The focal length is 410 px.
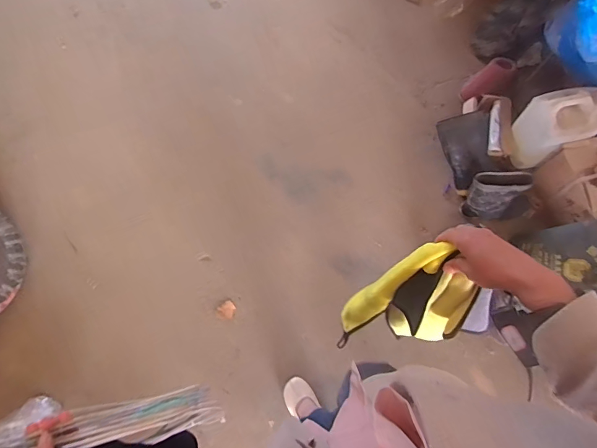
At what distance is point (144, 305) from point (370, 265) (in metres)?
0.82

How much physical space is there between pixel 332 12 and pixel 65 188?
4.615ft

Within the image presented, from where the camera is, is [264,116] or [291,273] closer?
[291,273]

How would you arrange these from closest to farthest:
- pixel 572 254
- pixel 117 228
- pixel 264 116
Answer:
pixel 572 254, pixel 117 228, pixel 264 116

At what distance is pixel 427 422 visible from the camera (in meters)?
0.24

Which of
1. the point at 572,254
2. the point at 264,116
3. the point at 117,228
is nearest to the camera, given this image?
the point at 572,254

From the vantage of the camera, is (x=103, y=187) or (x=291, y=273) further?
(x=103, y=187)

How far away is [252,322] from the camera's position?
56.00 inches

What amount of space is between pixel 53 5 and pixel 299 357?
1.87 metres

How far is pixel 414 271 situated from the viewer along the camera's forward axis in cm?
62.3

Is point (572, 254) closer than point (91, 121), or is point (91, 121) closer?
point (572, 254)

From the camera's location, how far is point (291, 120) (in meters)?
1.69

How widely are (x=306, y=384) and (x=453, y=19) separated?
1.69m

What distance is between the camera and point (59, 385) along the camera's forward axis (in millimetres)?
1366

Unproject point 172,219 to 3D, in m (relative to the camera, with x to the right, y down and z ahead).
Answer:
(-0.480, -0.015, 1.572)

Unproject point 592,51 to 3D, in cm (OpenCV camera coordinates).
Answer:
(81.7, -48.1, 114.3)

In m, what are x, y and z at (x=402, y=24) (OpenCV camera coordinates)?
(0.487, -0.935, 1.927)

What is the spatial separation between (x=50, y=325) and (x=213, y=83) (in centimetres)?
113.8

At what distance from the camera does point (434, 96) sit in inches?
69.65

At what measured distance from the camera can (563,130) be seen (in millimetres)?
1330

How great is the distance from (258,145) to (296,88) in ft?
1.09

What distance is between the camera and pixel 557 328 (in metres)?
0.42

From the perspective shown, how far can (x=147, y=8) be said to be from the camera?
188.9 cm
